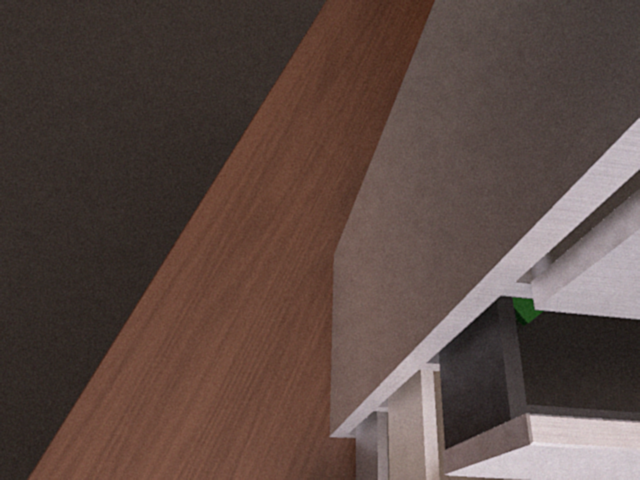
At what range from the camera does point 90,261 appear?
1430 mm

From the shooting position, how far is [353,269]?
52.7 cm

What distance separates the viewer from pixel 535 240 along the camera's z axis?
21.1 cm

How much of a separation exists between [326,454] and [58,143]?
1.315 meters

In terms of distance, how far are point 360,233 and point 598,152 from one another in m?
0.346

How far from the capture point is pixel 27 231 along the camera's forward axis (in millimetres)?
1441

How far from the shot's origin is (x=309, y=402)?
0.573 meters

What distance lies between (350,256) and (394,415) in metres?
0.165

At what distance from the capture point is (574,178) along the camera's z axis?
7.07 inches

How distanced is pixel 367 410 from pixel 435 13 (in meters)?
0.288

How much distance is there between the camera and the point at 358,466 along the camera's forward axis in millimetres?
528

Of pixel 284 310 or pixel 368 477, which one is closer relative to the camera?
pixel 368 477

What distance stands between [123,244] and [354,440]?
1.055 metres

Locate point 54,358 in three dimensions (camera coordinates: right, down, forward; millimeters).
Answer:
(-588, 263, 1312)

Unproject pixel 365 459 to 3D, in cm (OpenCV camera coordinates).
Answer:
(3.9, 18.7, 50.5)

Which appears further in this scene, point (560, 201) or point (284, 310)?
point (284, 310)

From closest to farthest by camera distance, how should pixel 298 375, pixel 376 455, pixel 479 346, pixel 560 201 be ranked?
pixel 560 201
pixel 479 346
pixel 376 455
pixel 298 375

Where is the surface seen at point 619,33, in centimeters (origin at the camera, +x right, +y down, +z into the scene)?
(8.3, -5.7, 16.4)

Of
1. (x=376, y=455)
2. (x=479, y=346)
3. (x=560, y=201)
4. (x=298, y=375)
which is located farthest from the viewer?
(x=298, y=375)

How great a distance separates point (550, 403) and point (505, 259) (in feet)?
0.527

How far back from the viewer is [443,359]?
1.118 ft

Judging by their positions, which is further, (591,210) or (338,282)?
(338,282)

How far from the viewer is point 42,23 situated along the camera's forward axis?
175.1cm
